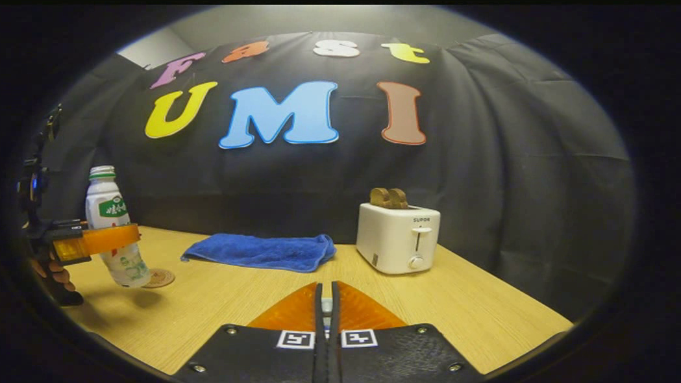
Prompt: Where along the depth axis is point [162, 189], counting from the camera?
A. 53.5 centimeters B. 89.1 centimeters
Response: A. 53.5 centimeters

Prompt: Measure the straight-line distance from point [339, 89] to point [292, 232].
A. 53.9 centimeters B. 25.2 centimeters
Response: A. 53.9 centimeters

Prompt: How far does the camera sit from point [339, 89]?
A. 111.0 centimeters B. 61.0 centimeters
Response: B. 61.0 centimeters

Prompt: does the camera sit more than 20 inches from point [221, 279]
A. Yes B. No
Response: B. No

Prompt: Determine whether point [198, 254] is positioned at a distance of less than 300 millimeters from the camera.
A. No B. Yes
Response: A. No

